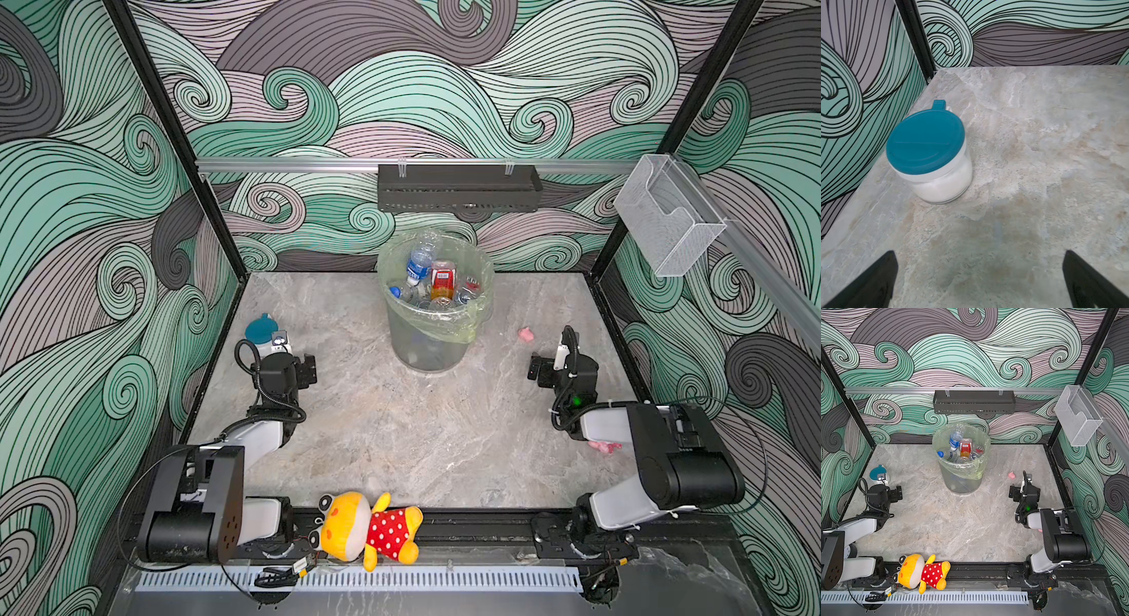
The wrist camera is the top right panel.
How much jaw opening does the teal-lidded cup at pixel <929, 157> require? A rough figure will do.
Answer: approx. 11 centimeters
Give the depth of the teal-lidded cup at pixel <929, 157> relative to the camera. A rough figure will do.
Answer: approx. 17 centimeters
